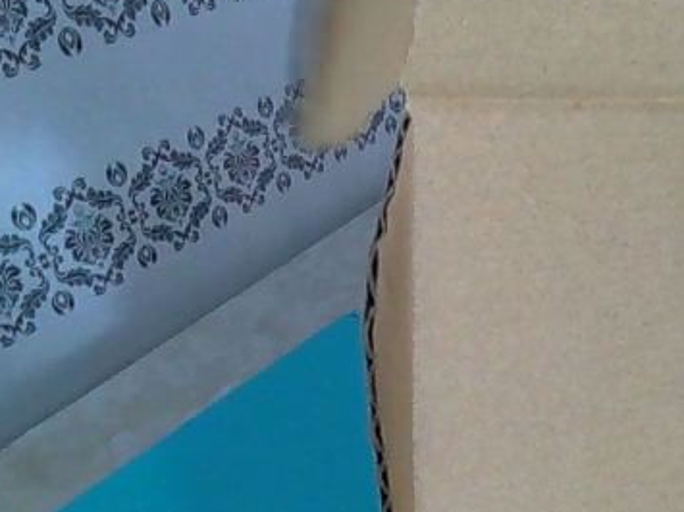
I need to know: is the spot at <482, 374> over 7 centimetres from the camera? yes
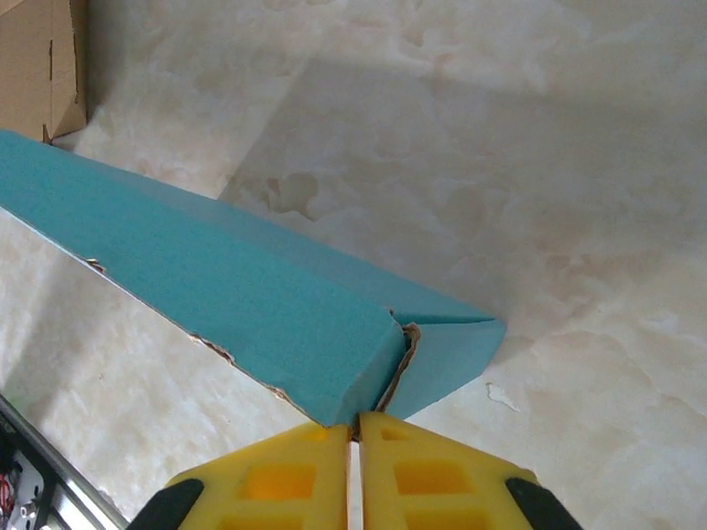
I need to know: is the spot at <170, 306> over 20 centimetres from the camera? no
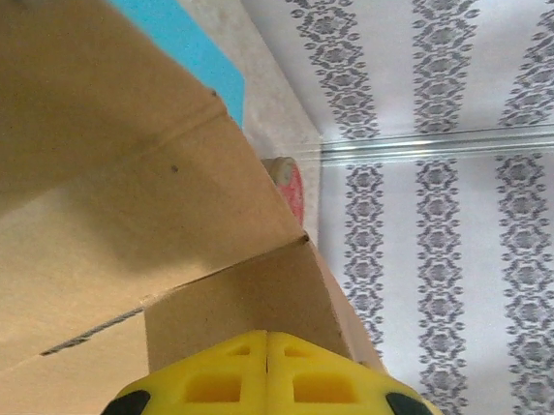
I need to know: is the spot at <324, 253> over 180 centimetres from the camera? no
